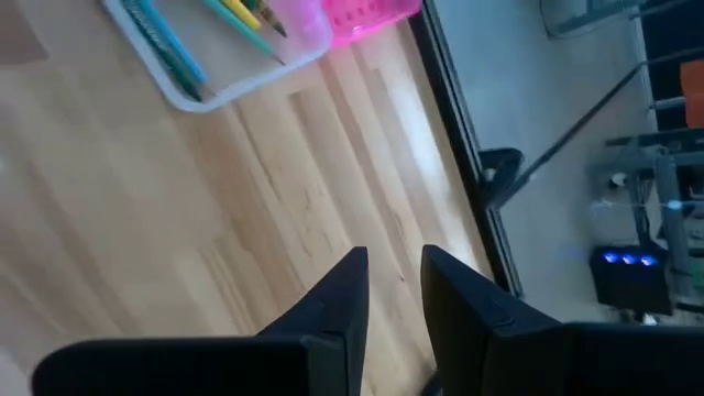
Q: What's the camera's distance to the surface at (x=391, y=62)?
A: 1.2 feet
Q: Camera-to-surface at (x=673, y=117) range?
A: 13.2 feet
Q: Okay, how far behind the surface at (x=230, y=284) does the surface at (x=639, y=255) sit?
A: 9.0 feet
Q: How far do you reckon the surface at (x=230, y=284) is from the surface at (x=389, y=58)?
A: 0.9 feet
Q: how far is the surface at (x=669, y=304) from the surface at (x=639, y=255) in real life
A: 1.4 feet
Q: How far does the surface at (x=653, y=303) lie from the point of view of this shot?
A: 9.7 feet
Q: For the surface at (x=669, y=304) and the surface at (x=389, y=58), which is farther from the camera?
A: the surface at (x=669, y=304)
